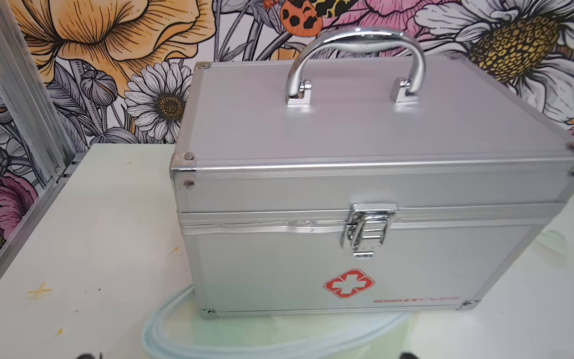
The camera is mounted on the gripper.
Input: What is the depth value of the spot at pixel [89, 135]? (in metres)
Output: 0.465
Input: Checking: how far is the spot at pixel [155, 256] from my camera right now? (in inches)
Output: 12.5
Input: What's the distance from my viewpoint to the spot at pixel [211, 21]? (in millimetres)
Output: 380
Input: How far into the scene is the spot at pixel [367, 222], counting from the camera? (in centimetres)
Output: 20.4
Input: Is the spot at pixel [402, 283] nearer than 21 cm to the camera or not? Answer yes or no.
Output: No.
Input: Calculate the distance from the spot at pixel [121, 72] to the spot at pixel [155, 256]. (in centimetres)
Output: 25.2
